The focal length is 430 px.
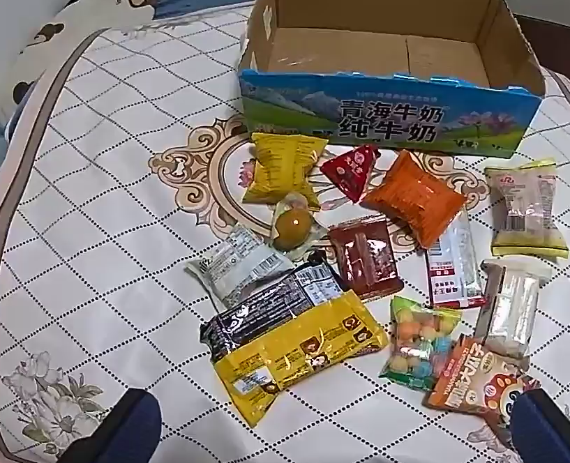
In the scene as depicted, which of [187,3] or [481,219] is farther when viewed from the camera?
[187,3]

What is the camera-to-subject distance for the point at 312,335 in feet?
1.16

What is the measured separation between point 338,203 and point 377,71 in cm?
21.1

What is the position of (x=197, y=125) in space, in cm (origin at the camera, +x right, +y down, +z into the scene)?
(-10.0, -12.0, 47.4)

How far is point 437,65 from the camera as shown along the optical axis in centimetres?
51.8

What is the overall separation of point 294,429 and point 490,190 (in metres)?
0.31

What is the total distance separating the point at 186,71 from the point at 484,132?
366mm

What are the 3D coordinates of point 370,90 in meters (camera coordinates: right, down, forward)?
(0.076, -0.130, 0.375)

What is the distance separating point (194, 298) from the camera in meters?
0.39

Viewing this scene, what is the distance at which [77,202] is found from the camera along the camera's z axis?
41.7cm

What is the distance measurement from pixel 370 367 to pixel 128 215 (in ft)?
0.91

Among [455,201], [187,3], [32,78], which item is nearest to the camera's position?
[455,201]

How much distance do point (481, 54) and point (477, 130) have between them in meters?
0.20

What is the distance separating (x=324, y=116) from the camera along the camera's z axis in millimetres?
407

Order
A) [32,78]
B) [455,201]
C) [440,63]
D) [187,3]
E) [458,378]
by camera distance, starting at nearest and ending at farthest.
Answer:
[458,378], [455,201], [440,63], [32,78], [187,3]

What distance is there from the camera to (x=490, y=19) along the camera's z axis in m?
0.50

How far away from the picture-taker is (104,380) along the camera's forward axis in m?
0.35

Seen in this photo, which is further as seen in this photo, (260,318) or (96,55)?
(96,55)

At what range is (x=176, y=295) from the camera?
15.35 inches

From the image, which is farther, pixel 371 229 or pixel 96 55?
pixel 96 55

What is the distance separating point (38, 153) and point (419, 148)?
0.43 metres

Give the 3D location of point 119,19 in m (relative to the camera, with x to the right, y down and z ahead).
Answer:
(-0.512, -0.644, 1.125)

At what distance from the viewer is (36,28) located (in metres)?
1.05
